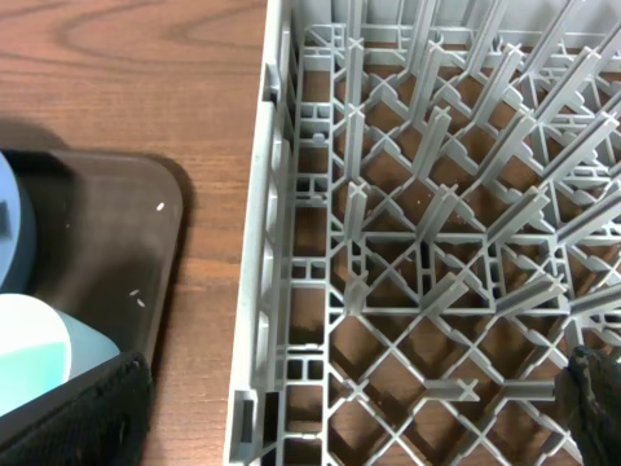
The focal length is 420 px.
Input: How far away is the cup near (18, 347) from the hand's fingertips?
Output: Around 230 millimeters to the cup near (18, 347).
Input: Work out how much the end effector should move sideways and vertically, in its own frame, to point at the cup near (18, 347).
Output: It's 184 millimeters left and 84 millimeters down.
